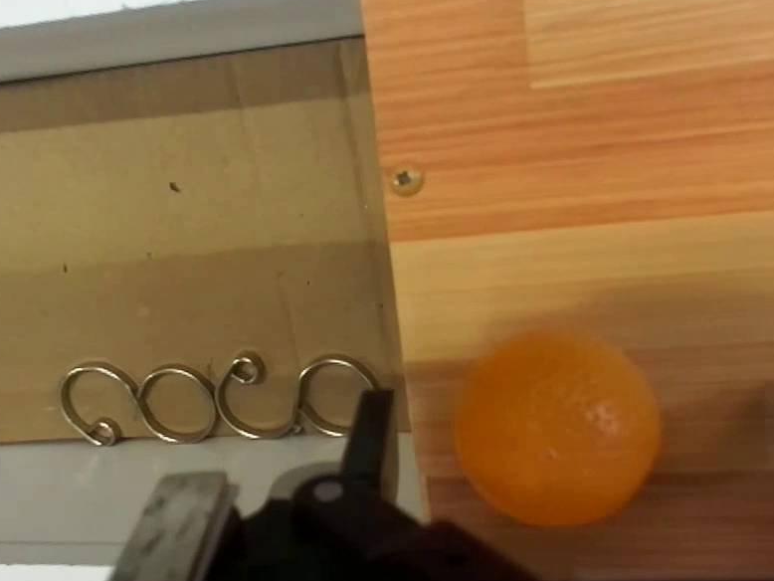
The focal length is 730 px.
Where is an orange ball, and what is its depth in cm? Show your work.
Pixel: (555, 424)
Edges: (454, 428), (660, 428)
Size in the image = 660 - 454 = 206 px
True size ≈ 4.4 cm
Distance = focal length × true size / size in the image = 730 × 4.4 / 206 = 15.6 cm
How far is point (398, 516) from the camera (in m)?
0.105
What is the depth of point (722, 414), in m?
0.172
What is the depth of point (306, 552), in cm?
11.2
